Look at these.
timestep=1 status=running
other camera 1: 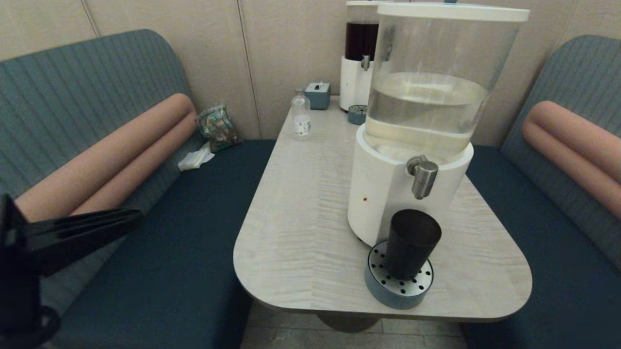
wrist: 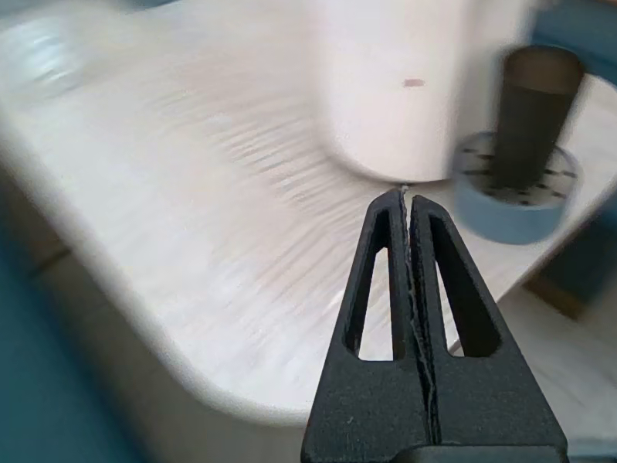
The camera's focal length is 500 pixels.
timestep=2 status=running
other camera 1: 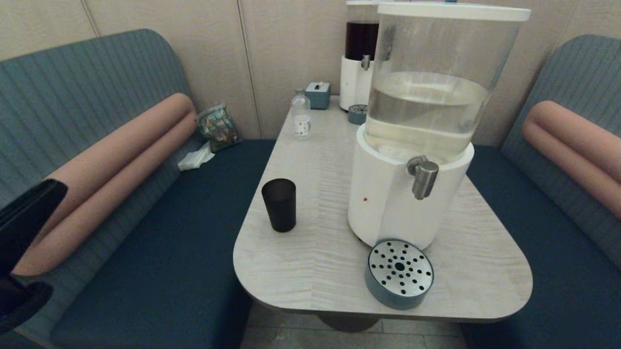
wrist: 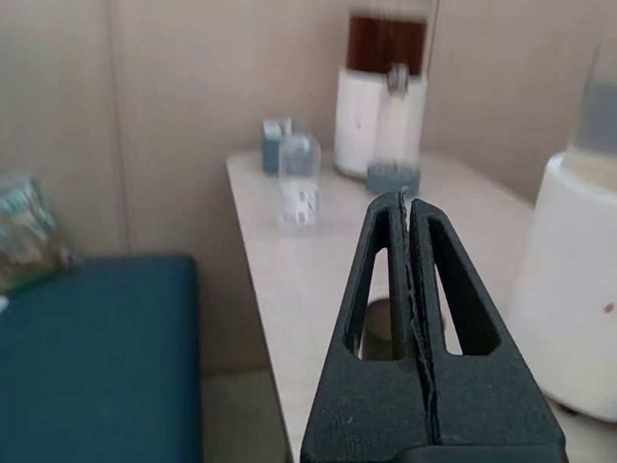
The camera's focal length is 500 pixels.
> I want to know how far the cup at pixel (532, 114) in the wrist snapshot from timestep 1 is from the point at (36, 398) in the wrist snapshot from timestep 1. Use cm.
74.9
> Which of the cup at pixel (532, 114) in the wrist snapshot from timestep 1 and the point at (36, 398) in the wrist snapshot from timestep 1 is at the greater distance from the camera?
point at (36, 398) in the wrist snapshot from timestep 1
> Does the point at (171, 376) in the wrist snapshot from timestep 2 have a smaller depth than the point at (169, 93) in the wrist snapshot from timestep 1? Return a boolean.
false
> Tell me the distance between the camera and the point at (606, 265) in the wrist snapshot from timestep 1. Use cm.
99.8
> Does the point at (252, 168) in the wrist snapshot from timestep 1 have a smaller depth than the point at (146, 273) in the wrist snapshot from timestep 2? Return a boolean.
true
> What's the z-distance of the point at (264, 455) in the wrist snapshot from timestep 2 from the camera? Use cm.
137.3
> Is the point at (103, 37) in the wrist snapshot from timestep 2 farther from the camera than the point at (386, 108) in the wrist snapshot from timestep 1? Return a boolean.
true
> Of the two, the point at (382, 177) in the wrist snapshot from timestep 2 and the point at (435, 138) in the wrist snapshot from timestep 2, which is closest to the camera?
point at (382, 177) in the wrist snapshot from timestep 2
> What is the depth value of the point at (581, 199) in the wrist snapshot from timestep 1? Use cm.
53.7
